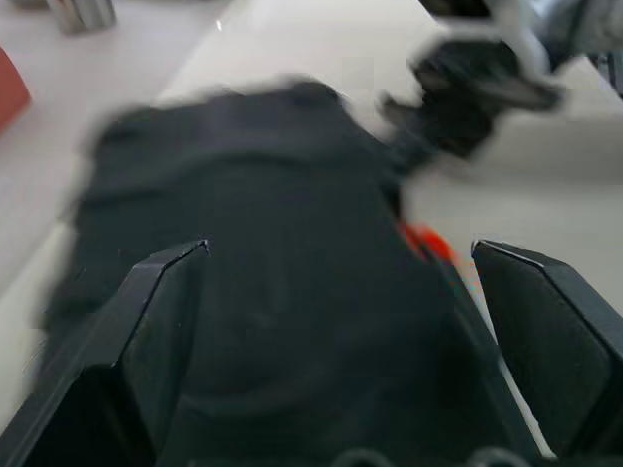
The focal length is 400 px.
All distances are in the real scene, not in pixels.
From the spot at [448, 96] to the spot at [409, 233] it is 8 centimeters.
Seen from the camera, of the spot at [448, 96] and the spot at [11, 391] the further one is the spot at [448, 96].
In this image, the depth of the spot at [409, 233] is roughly 19 centimeters.
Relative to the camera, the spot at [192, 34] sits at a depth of 45 centimeters.
